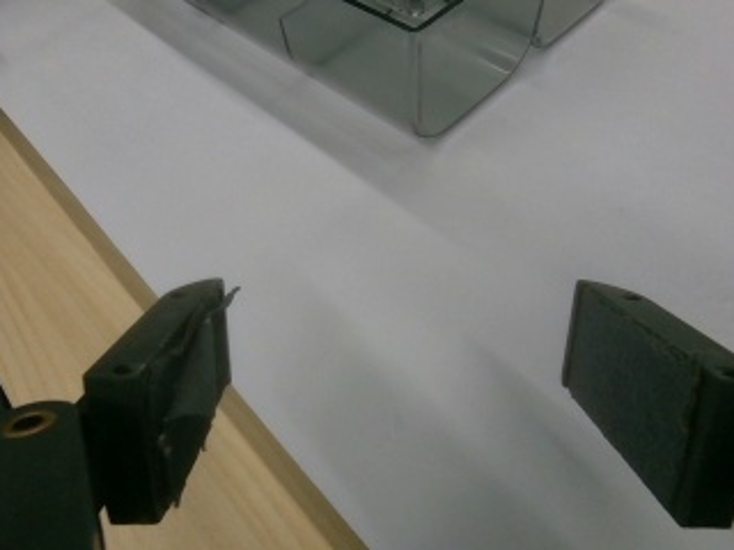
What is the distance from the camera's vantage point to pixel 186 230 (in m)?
0.157

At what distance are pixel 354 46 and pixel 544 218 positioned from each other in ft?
0.247

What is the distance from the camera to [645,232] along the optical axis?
0.144 meters

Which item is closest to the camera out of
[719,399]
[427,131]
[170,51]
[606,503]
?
[719,399]

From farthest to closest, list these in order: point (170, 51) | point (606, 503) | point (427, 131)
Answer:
1. point (170, 51)
2. point (427, 131)
3. point (606, 503)

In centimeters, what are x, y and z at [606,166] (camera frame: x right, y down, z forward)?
(7.4, -3.4, 15.7)

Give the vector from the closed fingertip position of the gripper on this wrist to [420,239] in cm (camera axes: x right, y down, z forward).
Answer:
(1.1, -1.7, 3.6)

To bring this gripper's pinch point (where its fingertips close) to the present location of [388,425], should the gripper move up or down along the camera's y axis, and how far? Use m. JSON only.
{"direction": "down", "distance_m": 0.030}

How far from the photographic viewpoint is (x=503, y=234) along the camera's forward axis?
0.147 m

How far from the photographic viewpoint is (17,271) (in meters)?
0.180

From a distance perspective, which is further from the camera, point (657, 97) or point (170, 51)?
point (170, 51)

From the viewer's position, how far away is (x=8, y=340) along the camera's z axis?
6.51 inches

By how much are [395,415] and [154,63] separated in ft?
0.579

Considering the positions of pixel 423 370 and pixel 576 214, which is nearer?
pixel 423 370

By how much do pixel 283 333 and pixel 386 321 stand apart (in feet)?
0.093

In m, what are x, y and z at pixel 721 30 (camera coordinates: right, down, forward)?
(0.128, -0.088, 0.183)

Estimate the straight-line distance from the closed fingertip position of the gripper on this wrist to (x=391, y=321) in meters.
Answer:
0.023

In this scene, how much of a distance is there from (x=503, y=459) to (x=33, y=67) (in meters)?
0.240

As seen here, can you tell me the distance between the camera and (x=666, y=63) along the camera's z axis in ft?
0.582

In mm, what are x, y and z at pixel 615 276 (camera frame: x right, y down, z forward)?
(68, 0, 137)

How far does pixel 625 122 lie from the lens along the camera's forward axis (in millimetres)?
165

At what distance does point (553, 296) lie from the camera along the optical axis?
13.5 cm

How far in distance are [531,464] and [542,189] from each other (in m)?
0.082

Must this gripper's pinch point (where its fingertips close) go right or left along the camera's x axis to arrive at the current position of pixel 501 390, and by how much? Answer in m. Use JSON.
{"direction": "right", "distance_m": 0.028}

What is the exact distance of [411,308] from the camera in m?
0.137

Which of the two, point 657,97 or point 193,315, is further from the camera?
point 657,97

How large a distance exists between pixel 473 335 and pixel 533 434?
2.8cm
